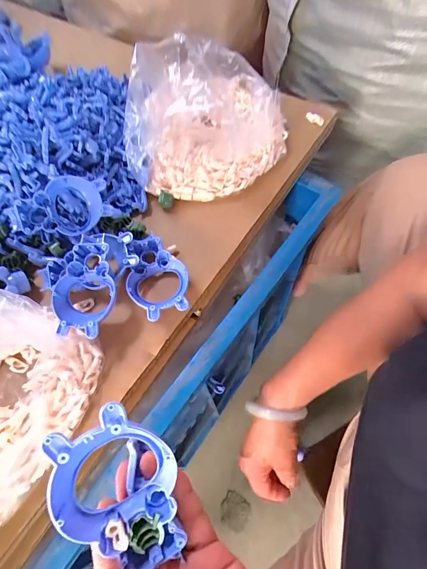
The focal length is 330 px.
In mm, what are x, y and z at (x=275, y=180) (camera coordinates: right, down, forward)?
(77, -128, 410)

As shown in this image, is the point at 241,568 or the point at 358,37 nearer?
the point at 241,568

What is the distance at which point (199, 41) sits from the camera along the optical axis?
1.260 feet

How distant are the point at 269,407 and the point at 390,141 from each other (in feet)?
1.61

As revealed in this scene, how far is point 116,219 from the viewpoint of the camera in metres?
0.37

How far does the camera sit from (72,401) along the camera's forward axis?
28.8 centimetres

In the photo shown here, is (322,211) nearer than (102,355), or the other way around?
(102,355)

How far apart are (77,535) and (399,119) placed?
2.102 feet

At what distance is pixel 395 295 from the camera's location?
0.31m

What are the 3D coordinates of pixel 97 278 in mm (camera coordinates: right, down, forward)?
(-114, -6, 325)

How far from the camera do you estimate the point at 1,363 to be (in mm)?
312

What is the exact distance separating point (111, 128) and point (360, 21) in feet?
1.17

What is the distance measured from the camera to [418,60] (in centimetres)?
44.3

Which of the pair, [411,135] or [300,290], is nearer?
[411,135]

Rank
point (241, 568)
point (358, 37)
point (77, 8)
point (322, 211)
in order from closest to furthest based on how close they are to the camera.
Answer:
point (241, 568) < point (322, 211) < point (358, 37) < point (77, 8)

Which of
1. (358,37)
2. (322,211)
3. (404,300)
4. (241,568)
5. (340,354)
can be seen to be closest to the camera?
(241,568)

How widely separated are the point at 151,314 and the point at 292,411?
0.18 metres

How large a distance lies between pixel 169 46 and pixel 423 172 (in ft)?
1.08

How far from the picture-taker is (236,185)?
38.9cm

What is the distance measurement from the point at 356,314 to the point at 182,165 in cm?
26.4

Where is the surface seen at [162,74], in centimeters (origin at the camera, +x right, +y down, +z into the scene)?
(-5.7, -23.3, 37.2)

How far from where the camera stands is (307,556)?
13.50 inches

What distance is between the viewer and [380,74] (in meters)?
0.48
